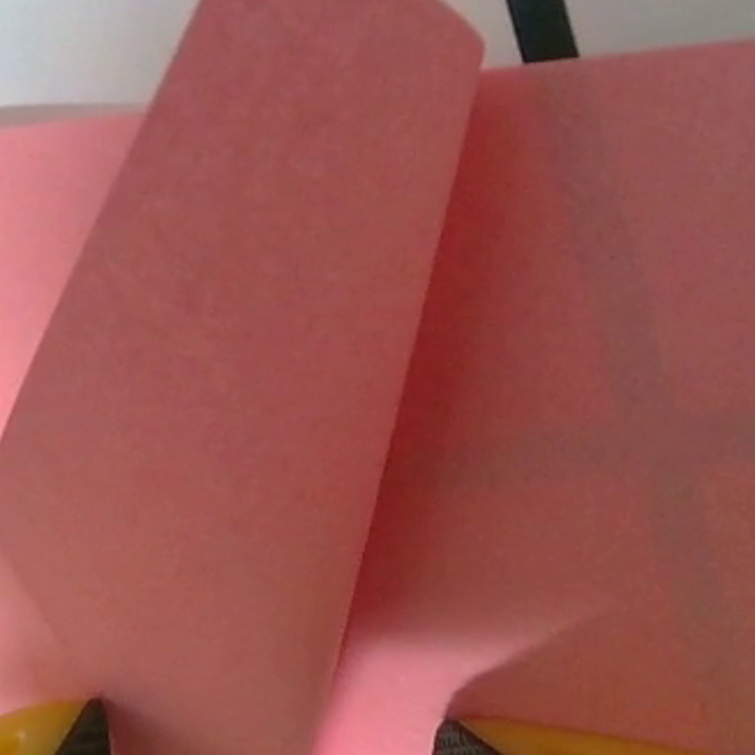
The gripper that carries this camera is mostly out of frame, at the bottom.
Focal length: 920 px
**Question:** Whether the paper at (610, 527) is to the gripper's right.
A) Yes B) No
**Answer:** A

